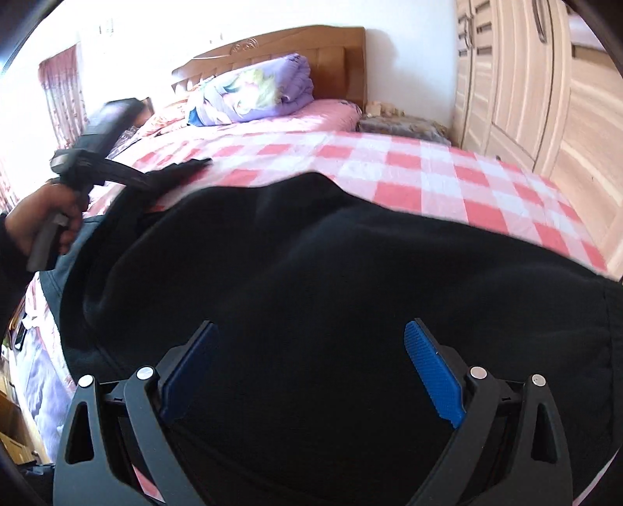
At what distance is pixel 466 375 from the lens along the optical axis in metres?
0.063

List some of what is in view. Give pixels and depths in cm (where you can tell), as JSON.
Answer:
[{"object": "wooden headboard", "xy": [312, 51], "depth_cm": 113.2}, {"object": "wooden wardrobe", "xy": [526, 86]}, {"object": "low covered bedside stand", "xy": [401, 127], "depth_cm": 115.8}, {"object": "folded purple quilt", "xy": [257, 90], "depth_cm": 94.0}]

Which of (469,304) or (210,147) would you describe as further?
(210,147)

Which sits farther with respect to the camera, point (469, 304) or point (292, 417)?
point (469, 304)

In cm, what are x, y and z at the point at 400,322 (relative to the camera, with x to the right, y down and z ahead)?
(5.4, 4.0, 13.8)

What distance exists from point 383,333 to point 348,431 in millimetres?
62

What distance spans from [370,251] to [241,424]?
0.142 m

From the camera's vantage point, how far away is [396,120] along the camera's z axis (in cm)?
125.5

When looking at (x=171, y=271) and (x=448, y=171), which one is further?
(x=448, y=171)

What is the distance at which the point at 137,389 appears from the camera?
5.3 centimetres

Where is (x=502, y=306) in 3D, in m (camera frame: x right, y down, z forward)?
(0.138, 0.036, 0.131)

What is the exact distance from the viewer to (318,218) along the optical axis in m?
0.211

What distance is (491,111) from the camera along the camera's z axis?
0.594 metres

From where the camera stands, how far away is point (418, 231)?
17.5 centimetres

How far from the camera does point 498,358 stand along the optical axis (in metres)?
0.107

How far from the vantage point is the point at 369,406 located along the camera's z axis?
11.0 centimetres

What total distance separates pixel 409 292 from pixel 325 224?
0.090m

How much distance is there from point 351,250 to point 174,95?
2542 millimetres
